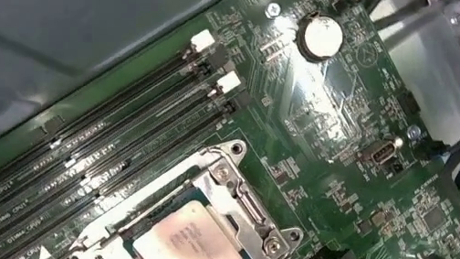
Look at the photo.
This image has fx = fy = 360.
> Kindly provide the distance between the coin battery at (319, 36) and the object at (251, 215). Give it in inches. Round it. Format: JSON
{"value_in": 4}
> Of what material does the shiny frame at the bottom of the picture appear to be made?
The frame appears to be made of metal.
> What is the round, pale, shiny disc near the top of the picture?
It is a coin cell battery.
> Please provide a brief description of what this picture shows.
The picture shows a close view of a green computer motherboard with a processor in its socket, a row of long dark slots, a round coin battery and many small electronic components.
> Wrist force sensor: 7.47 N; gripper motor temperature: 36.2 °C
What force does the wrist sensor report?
The wrist sensor reports a force of 7.47 N.
> I'd like to know the width of the coin battery at (319, 36). Give it in inches. Round it. Format: JSON
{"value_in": 1}
